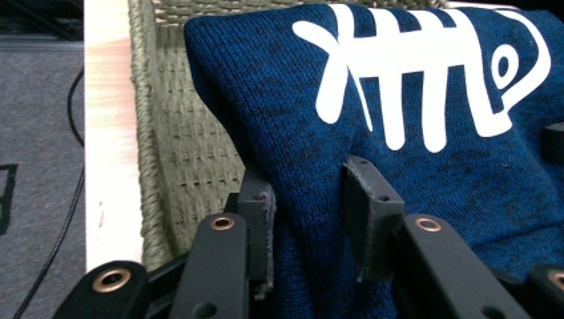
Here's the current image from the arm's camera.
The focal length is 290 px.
garment pixel: (280,100)
point (353,215) depth: 8 centimetres
greater camera distance (point (448,182), point (546,141)): point (546,141)
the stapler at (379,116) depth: stapler not found
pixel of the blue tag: not found
